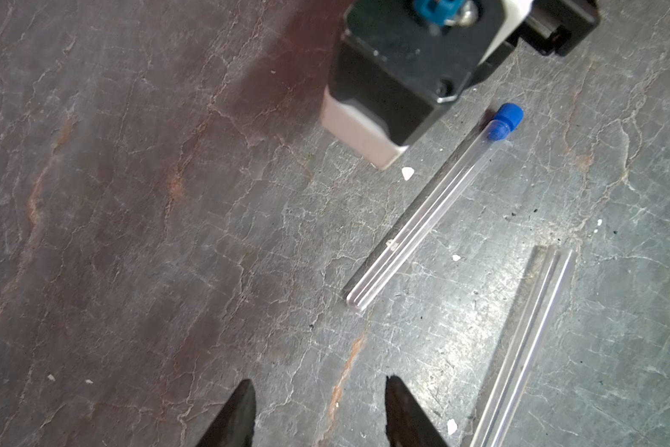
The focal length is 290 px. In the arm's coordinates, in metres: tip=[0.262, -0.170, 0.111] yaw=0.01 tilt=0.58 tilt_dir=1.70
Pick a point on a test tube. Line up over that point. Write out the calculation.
Test tube: pixel (475, 158)
Going straight down, the gripper lands at: (333, 326)
Offset right in the picture ≈ 0.099 m
Offset up in the picture ≈ 0.108 m
Picture right, in the arm's axes = (cos(yaw), sin(yaw)) = (cos(0.01), sin(0.01)) = (1.000, 0.010)
Picture up, in the arm's axes = (-sin(yaw), cos(yaw)) = (-0.010, 1.000)
Move = offset right × picture right + offset up × picture up = 0.099 × (1.000, 0.010) + 0.108 × (-0.010, 1.000) = (0.098, 0.109) m
New position = tip + move = (0.262, -0.170) + (0.098, 0.109) = (0.360, -0.061) m
Length of the move = √(0.098² + 0.109²) = 0.147 m
Already lined up (within 0.02 m)? 0.147 ≥ 0.02, so no
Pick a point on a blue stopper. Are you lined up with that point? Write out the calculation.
Blue stopper: pixel (509, 115)
Going straight down, the gripper lands at: (333, 326)
Offset right in the picture ≈ 0.115 m
Offset up in the picture ≈ 0.129 m
Picture right, in the arm's axes = (cos(yaw), sin(yaw)) = (cos(0.01), sin(0.01)) = (1.000, 0.010)
Picture up, in the arm's axes = (-sin(yaw), cos(yaw)) = (-0.010, 1.000)
Move = offset right × picture right + offset up × picture up = 0.115 × (1.000, 0.010) + 0.129 × (-0.010, 1.000) = (0.114, 0.130) m
New position = tip + move = (0.262, -0.170) + (0.114, 0.130) = (0.376, -0.040) m
Length of the move = √(0.114² + 0.130²) = 0.173 m
Lined up (within 0.02 m)? 0.173 ≥ 0.02, so no
